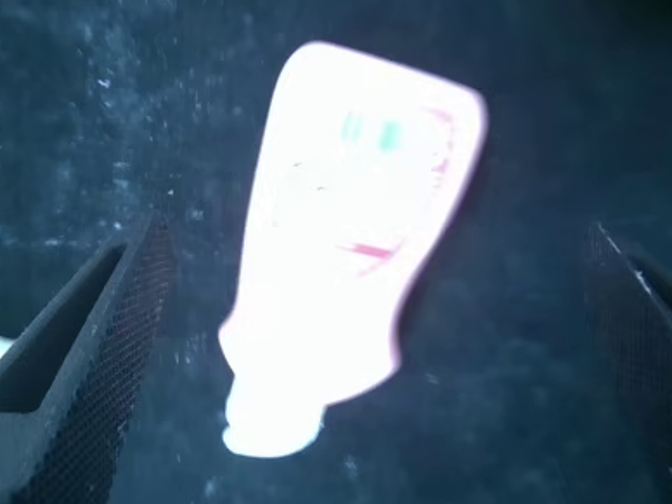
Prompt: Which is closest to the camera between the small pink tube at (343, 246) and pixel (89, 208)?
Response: The small pink tube at (343, 246).

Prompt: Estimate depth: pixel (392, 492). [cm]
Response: 19.2 cm.

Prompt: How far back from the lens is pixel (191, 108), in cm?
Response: 16.3 cm.

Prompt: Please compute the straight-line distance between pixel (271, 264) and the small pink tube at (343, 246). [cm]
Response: 2.0 cm.

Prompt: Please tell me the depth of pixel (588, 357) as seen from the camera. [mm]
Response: 178 mm.

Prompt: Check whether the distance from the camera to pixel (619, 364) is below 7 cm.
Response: No.

